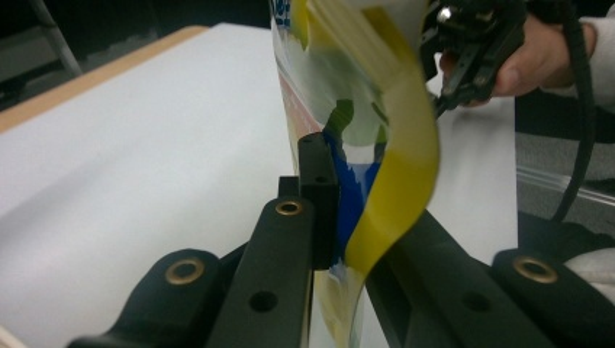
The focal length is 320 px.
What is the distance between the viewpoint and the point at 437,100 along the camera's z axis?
24.6 centimetres

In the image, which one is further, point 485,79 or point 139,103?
point 139,103

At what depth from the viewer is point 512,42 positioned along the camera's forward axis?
0.767 feet

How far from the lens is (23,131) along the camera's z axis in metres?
0.344

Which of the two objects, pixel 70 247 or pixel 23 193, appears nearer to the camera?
pixel 70 247

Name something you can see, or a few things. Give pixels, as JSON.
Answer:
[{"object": "pouch", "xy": [396, 145]}]

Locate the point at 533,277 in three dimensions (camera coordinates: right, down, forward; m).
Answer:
(0.042, 0.019, 0.058)

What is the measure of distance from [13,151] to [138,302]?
0.380 metres

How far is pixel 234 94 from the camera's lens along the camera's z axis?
15.58 inches

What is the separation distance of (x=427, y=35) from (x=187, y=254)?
0.278 metres

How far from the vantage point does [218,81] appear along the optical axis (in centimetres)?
42.3

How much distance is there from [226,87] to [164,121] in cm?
9.6

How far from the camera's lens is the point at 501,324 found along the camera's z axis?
4.8 cm

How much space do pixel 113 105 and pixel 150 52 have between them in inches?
8.01

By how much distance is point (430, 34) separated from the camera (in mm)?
269

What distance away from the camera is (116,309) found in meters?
0.196

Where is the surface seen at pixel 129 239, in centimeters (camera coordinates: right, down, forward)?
(-13.4, 4.9, 23.5)

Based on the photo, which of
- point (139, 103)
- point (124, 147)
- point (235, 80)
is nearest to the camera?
point (124, 147)
